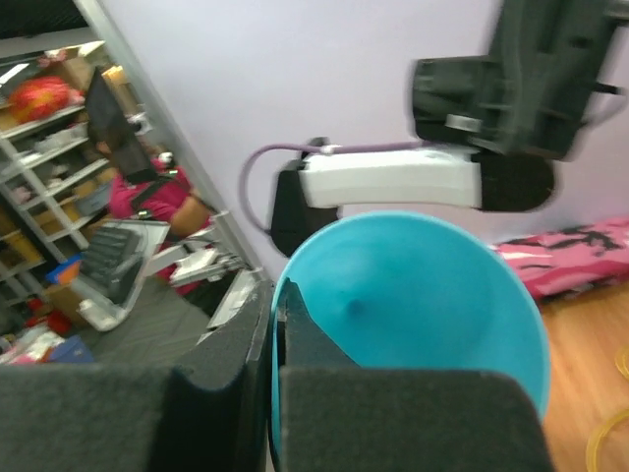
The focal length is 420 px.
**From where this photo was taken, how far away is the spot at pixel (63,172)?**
160.2 inches

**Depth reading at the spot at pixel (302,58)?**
29.1 inches

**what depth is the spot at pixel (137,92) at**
31.6 inches

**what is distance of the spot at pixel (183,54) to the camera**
30.5 inches

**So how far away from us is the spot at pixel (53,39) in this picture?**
163.5 inches

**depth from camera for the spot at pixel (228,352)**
3.2 inches

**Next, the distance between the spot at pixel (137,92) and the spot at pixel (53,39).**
174.4 inches

